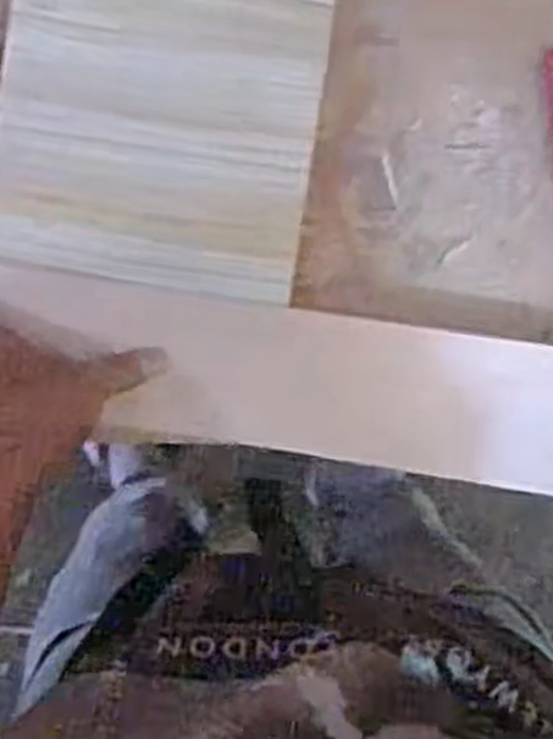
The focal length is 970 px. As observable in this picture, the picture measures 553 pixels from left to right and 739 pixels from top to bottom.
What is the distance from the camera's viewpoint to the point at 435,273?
1.900ft

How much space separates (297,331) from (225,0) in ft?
0.657

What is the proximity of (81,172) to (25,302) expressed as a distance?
0.083m

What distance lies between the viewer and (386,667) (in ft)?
1.321

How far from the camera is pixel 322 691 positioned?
1.225ft

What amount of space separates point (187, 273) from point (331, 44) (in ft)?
0.529

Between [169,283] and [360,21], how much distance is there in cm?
19.4

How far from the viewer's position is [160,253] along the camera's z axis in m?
0.576

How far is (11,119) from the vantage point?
55.6cm

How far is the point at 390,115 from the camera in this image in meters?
0.567

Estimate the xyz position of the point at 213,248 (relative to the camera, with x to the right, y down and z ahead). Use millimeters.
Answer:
(-38, -73, 578)

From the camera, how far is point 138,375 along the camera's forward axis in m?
0.561

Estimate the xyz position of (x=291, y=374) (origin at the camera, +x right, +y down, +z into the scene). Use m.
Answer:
(0.009, 0.002, 0.584)

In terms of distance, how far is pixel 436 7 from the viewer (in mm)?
556

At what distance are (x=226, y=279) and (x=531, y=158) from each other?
19.5 cm

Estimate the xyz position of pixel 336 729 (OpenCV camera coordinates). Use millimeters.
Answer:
(22, 127, 358)

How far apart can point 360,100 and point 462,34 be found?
0.235ft

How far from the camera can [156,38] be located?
55.3 cm
